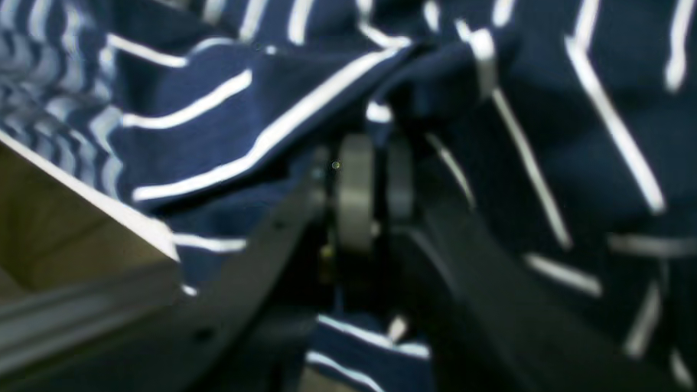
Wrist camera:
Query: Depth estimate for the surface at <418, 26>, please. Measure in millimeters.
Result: 158mm.
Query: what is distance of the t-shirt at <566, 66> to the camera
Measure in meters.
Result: Looks like 0.126m.
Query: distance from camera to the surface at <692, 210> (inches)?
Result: Around 4.6in.
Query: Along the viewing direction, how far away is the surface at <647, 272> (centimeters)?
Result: It's roughly 12.6cm from the lens.
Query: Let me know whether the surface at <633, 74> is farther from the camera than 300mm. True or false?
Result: False.
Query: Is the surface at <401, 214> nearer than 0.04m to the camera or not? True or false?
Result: False.
